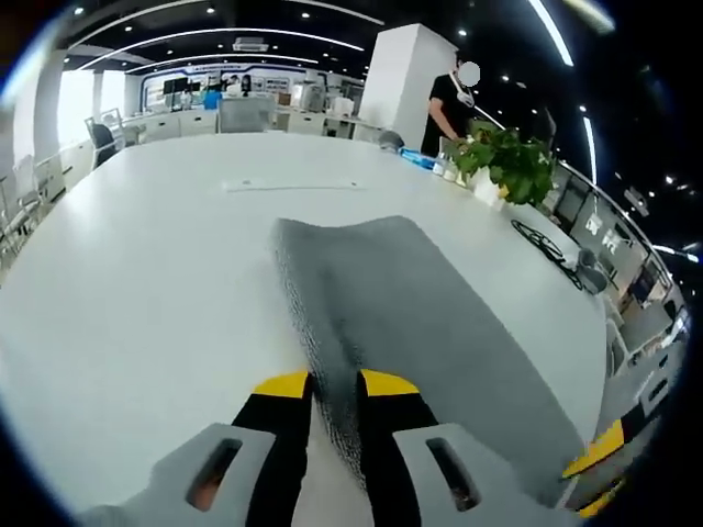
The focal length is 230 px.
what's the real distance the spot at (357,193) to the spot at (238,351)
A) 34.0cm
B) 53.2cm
A
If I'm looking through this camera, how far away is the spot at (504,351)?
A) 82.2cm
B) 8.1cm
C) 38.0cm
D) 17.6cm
D
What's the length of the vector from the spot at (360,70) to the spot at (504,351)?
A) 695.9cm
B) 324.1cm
A
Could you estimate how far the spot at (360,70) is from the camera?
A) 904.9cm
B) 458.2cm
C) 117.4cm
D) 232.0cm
B
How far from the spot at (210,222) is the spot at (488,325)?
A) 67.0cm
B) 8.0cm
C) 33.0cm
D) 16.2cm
C
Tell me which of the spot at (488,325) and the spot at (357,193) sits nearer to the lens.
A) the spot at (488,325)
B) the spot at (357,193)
A
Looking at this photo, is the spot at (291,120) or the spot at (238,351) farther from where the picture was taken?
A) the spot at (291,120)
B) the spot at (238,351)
A
